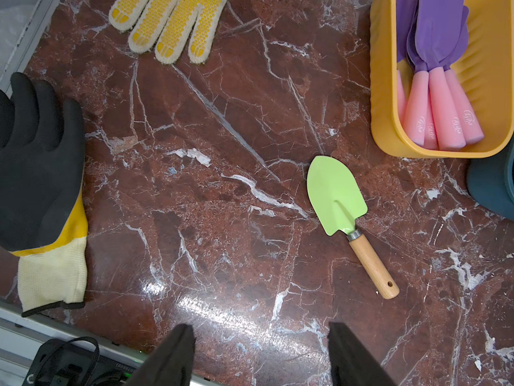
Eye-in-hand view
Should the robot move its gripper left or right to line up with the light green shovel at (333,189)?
Right.
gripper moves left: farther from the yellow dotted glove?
Nope.
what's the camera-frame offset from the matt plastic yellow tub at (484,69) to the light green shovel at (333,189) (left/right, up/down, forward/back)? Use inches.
8.0 in to the left; 6.0 in down; 0.1 in forward.
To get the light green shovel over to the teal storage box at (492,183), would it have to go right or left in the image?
Right.
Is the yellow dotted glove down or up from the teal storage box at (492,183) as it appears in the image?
Up.
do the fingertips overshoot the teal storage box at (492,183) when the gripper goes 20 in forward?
Yep.
